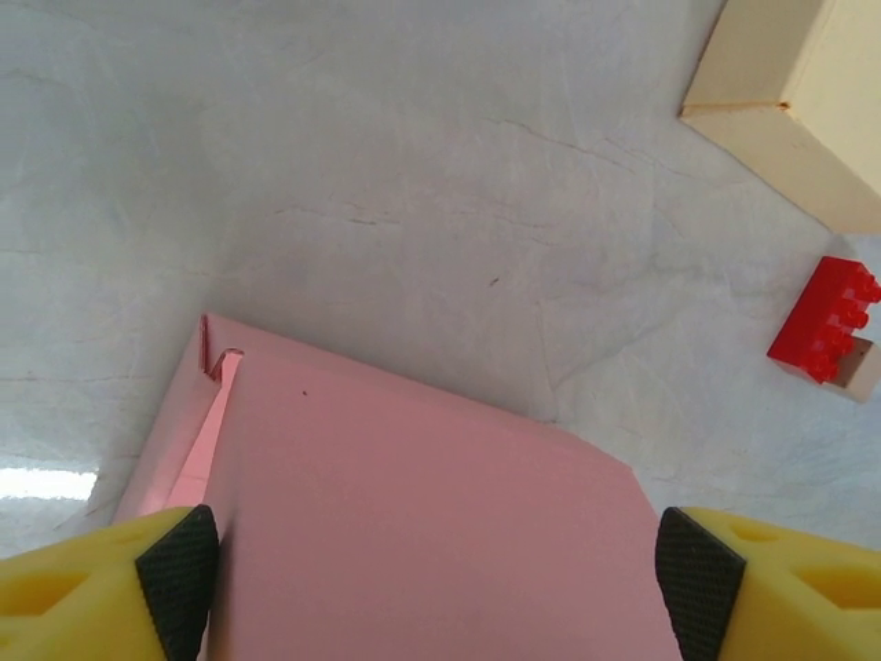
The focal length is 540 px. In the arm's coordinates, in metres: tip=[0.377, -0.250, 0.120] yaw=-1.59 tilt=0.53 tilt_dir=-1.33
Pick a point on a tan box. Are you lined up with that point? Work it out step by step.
Tan box: at (785, 92)
Where the gripper would land: (285, 357)
Error right in the image ≈ 0.163 m
Error up in the image ≈ 0.081 m
Image right, in the arm's axes = (cos(yaw), sin(yaw)) = (cos(-1.59), sin(-1.59)) = (-0.019, -1.000)
Image up, in the arm's axes = (-sin(yaw), cos(yaw)) = (1.000, -0.019)
Move = error right · image right + error up · image up = 0.163 · (-0.019, -1.000) + 0.081 · (1.000, -0.019) = (0.078, -0.165) m
Target = tip + move = (0.377, -0.250) + (0.078, -0.165) = (0.455, -0.415) m
Distance to move = √(0.078² + (-0.165)²) = 0.183 m
Lined up (within 0.02 m)? 0.183 ≥ 0.02, so no
